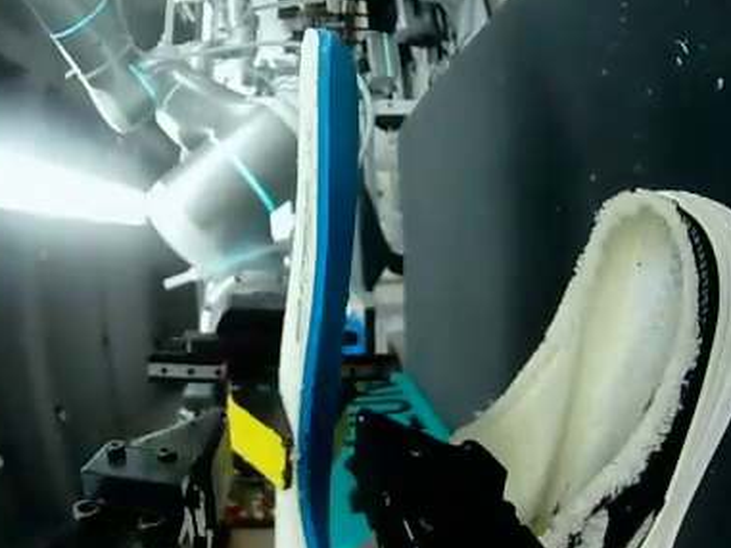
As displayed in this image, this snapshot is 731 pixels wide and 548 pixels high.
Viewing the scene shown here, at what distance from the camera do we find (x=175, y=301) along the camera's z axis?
4774 mm

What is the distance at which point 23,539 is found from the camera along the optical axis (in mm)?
1863

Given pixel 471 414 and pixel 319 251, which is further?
pixel 471 414

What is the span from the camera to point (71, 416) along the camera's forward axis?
9.443 ft

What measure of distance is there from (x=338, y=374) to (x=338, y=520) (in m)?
0.27

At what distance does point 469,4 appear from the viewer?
1557 mm

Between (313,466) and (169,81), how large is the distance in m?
0.55

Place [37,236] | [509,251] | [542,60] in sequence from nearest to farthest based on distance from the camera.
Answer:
[542,60] < [509,251] < [37,236]

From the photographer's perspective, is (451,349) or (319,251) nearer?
(319,251)

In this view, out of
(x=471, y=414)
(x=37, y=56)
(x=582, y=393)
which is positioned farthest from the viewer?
(x=37, y=56)

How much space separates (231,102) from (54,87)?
3101mm

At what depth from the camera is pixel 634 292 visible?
0.477 feet

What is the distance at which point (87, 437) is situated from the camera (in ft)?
10.05

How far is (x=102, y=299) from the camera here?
11.568ft

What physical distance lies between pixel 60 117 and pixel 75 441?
9.745 ft

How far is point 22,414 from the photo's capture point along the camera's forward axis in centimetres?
219.2

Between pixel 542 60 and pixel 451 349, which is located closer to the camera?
pixel 542 60

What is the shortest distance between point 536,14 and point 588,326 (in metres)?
0.21

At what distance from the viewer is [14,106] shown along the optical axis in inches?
70.31

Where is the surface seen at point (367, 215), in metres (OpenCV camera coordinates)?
(0.008, -0.180, 1.249)

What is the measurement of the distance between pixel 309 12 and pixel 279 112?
3.84 metres

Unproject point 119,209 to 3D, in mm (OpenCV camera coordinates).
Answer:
(-1949, -526, 2797)

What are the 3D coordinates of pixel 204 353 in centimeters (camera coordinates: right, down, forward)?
(-8.5, 4.3, 20.2)
